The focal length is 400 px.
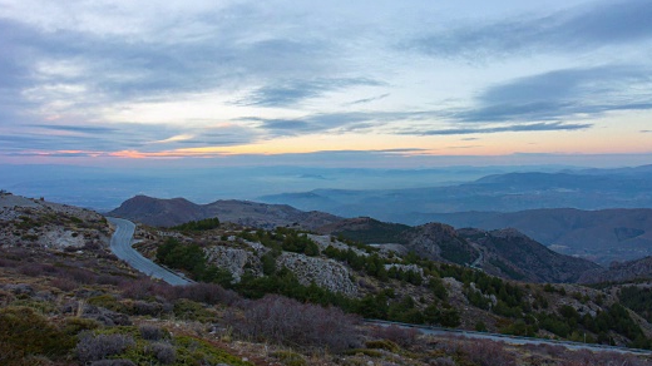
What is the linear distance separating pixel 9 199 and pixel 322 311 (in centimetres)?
4829

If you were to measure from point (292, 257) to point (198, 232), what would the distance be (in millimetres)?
13937

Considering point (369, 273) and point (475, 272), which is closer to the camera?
point (369, 273)

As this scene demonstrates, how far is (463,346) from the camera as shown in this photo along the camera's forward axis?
12.8 meters

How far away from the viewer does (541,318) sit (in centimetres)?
3182

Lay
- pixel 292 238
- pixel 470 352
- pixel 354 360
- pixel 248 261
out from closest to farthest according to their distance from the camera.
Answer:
pixel 354 360, pixel 470 352, pixel 248 261, pixel 292 238

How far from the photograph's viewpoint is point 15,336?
21.8ft

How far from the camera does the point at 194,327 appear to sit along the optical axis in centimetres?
1082

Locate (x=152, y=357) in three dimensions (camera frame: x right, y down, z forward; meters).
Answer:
(-2.86, 2.90, 6.85)

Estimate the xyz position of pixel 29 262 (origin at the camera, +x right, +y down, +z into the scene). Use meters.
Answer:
(-15.22, 4.11, 21.49)

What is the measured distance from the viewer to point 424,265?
41.5 m

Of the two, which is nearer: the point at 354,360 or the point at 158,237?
the point at 354,360

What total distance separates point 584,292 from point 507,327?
2142 centimetres

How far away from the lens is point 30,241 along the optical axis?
1261 inches

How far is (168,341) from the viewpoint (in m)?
8.03

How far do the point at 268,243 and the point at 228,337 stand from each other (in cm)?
2481

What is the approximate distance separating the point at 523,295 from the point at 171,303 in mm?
34251

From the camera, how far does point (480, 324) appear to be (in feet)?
85.9

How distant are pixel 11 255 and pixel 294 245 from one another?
63.0 feet

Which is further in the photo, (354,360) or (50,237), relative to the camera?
(50,237)

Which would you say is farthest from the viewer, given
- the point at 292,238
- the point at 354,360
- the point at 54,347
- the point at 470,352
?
the point at 292,238

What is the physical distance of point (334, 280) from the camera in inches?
1203

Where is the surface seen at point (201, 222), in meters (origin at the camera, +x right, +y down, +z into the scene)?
(-14.23, 4.56, 46.84)
